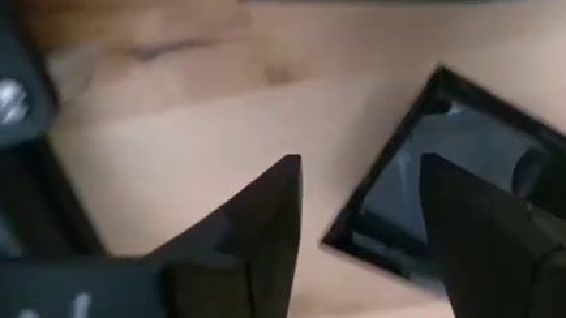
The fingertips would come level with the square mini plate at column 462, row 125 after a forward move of 0.011 m.
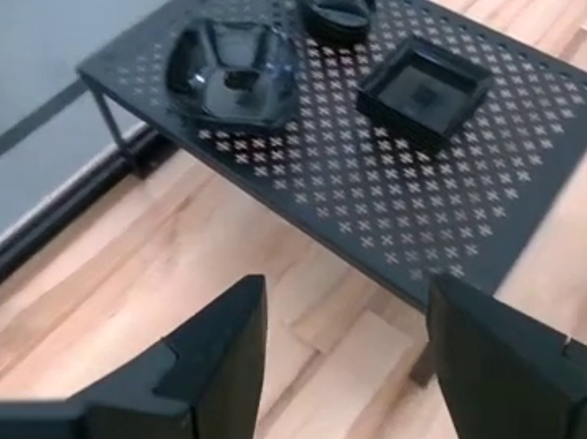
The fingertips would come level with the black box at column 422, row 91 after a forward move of 0.238 m.
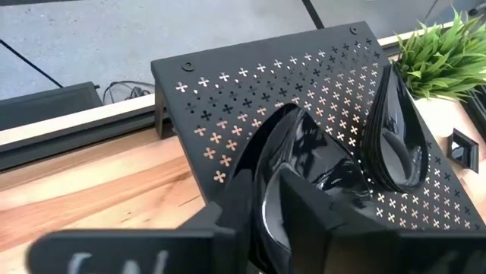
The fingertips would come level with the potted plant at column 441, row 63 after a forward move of 0.205 m.
